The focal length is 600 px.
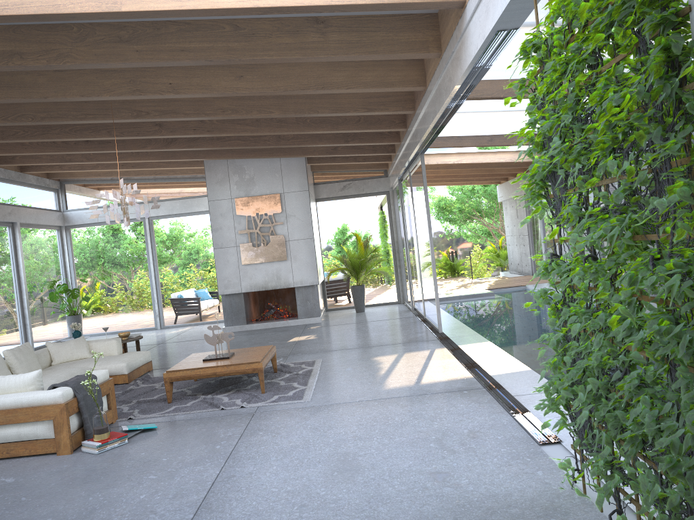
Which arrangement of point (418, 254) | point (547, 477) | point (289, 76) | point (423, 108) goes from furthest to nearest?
point (418, 254)
point (423, 108)
point (289, 76)
point (547, 477)

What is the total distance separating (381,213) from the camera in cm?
1423

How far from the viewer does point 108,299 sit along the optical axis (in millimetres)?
14325

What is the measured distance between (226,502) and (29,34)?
466 cm

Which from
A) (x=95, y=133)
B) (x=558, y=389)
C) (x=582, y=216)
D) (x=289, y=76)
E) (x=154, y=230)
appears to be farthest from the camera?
(x=154, y=230)

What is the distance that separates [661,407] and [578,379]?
0.82m

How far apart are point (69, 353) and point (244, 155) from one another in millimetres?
5025

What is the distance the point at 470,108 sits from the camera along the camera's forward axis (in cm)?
975

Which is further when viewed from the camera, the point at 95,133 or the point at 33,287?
the point at 33,287

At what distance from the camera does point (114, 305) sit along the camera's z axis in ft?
47.0

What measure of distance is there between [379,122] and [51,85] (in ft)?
14.7

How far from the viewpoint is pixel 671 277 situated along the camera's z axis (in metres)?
1.95

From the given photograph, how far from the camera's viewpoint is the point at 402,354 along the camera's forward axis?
772 cm

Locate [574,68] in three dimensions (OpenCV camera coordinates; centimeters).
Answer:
(91, -77, 241)

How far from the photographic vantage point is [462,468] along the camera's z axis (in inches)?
146

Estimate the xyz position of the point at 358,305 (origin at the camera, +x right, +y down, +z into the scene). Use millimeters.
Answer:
(245, 989, 13188)

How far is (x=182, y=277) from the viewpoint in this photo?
14.3 meters

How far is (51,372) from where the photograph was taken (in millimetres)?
7226

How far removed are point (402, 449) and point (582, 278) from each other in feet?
6.92

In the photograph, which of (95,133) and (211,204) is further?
(211,204)

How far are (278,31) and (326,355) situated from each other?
14.3 feet

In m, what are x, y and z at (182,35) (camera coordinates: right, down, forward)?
(-1.53, -2.09, 5.59)

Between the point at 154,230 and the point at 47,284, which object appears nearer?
the point at 47,284
